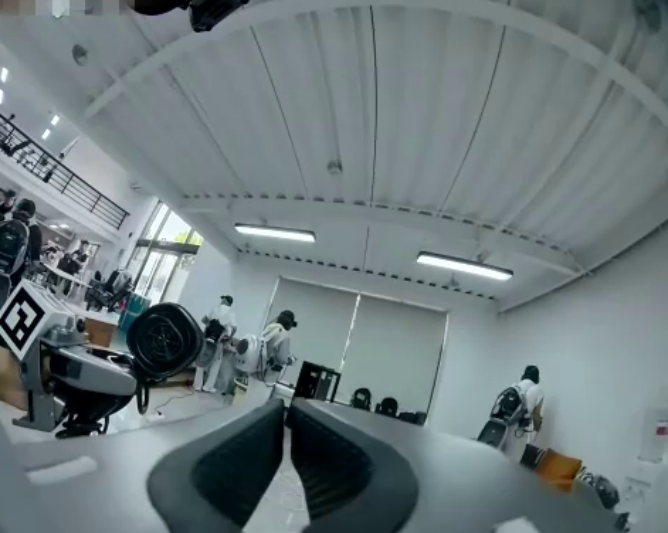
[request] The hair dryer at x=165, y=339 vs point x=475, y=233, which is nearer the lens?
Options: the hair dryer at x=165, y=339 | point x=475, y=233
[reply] the hair dryer at x=165, y=339
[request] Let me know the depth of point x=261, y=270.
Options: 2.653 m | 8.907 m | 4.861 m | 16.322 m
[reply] 4.861 m
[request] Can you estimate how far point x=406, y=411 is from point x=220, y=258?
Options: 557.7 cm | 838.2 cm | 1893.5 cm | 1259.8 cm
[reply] 557.7 cm
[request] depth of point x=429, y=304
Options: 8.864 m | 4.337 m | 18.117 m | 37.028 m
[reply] 4.337 m
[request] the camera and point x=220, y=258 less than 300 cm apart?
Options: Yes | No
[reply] No
